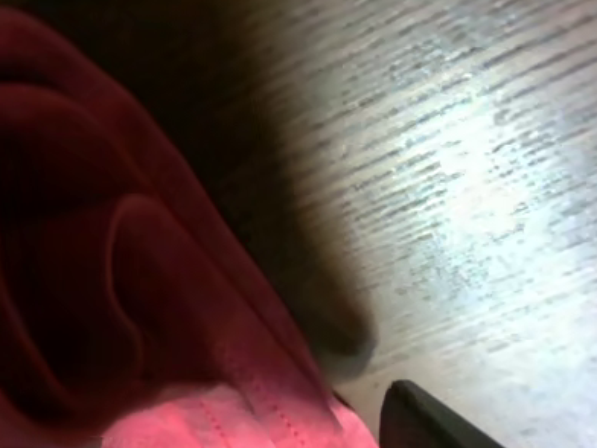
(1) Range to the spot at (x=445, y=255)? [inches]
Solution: ~3.5 inches
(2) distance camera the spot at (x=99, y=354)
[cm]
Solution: ~7.5 centimetres
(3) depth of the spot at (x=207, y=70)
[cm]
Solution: ~6.2 centimetres
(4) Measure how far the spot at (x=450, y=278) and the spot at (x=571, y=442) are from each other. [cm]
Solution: ~7.8 centimetres
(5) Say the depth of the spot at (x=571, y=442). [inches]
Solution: ~5.4 inches
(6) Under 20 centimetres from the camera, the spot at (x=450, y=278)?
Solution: yes
